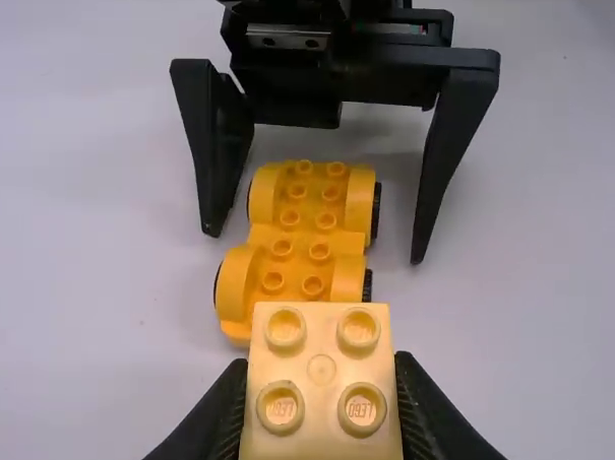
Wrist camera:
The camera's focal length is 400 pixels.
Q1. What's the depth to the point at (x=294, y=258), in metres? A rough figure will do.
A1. 0.17

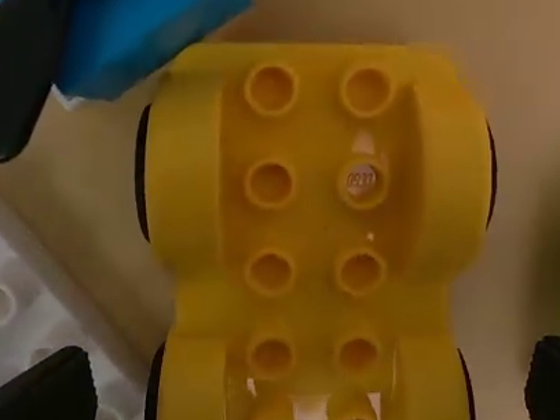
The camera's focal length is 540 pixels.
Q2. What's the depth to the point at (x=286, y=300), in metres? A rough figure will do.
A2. 0.10

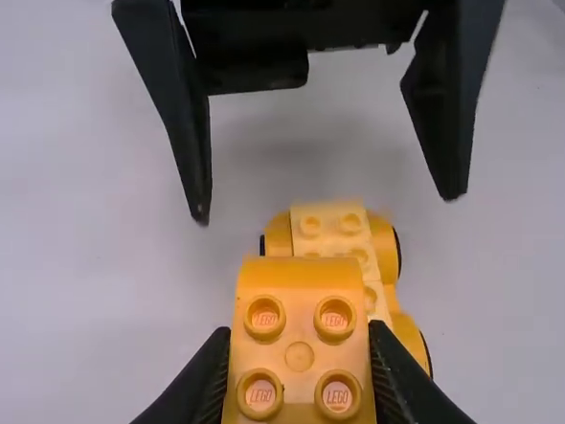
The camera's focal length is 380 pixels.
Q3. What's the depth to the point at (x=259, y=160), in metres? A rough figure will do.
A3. 0.23

